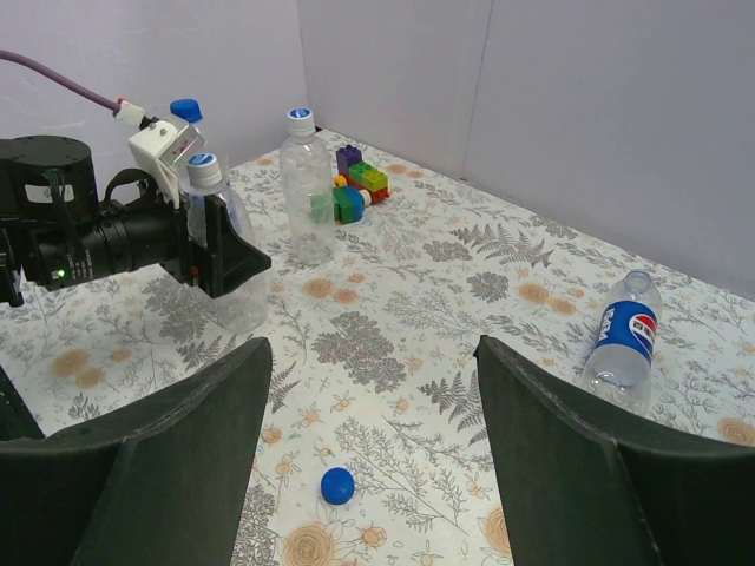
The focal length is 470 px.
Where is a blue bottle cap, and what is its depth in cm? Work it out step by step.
Location: (336, 484)
Edges: (321, 486), (354, 486)
Apparent size = 354 - 321 = 33 px
Real size ≈ 2.9 cm
Depth = focal length × real size / apparent size = 470 × 2.9 / 33 = 41.3 cm
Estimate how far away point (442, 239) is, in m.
0.706
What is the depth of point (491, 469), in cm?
43.4
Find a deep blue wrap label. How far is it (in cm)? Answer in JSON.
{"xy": [628, 323], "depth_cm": 49.1}
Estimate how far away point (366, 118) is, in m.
0.929
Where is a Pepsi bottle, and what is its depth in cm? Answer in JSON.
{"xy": [617, 370], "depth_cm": 44.8}
